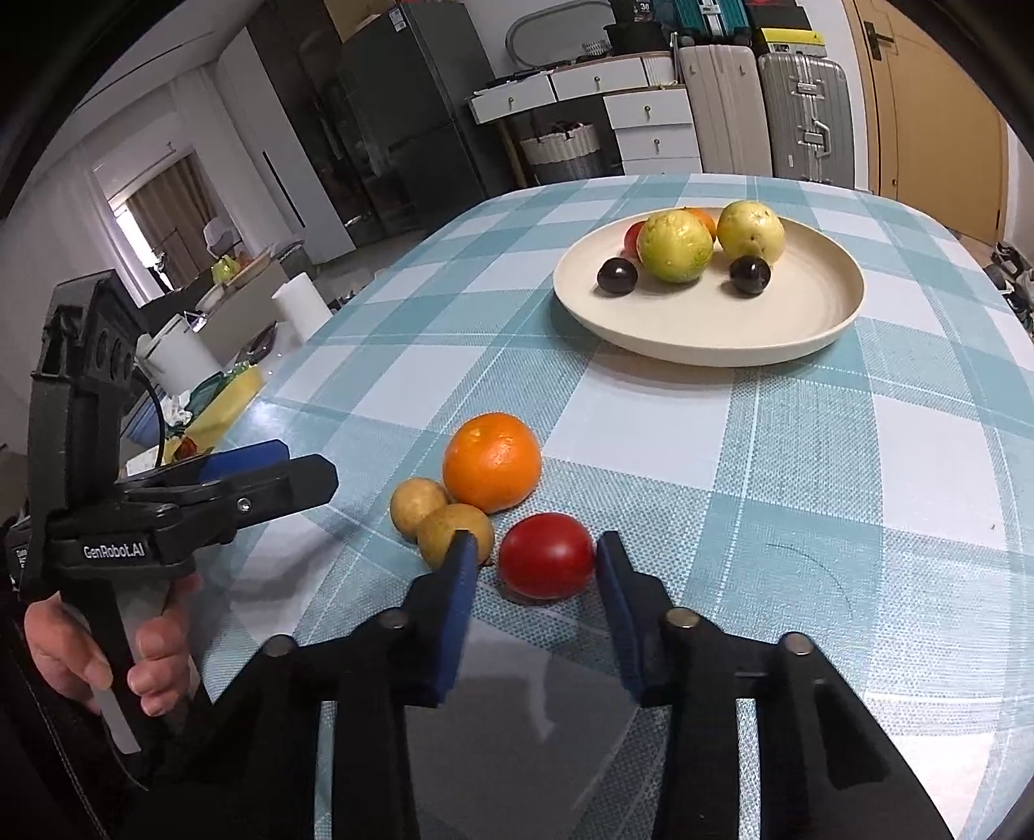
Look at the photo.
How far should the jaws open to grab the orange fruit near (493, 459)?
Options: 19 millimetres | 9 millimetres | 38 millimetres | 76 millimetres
38 millimetres
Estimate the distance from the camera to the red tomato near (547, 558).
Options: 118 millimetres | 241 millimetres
118 millimetres
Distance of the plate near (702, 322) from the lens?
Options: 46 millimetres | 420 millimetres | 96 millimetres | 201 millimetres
201 millimetres
